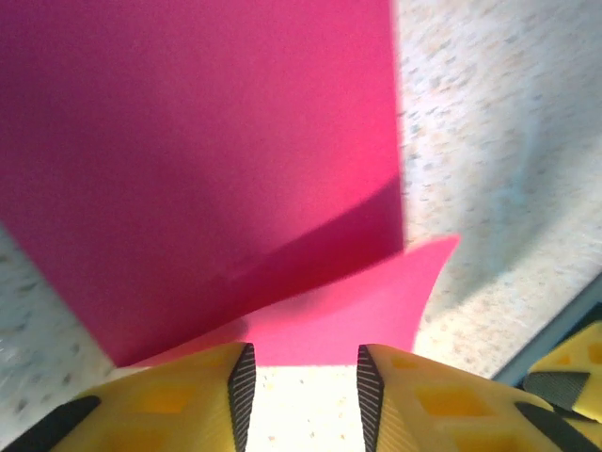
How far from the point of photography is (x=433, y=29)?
0.107 meters

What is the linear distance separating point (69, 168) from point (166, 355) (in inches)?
2.08

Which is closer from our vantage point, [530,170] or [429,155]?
[429,155]

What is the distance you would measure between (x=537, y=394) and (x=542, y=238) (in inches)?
3.82

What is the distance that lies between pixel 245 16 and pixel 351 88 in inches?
1.34

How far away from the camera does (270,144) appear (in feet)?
0.296

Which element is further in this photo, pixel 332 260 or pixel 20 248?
pixel 332 260

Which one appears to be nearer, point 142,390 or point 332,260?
point 142,390

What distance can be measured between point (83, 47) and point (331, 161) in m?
0.063

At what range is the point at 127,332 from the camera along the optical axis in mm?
86

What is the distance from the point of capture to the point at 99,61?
0.212 ft

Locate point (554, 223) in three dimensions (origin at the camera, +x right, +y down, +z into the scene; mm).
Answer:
(155, -1, 221)

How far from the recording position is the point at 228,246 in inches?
3.70

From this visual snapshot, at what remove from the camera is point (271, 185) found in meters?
0.095

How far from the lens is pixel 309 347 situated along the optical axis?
12.8cm

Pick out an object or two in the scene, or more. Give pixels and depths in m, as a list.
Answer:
- paper (188, 169): 0.081 m

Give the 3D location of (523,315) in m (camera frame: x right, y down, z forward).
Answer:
(0.153, 0.062, 0.249)

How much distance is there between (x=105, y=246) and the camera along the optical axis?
0.076 meters
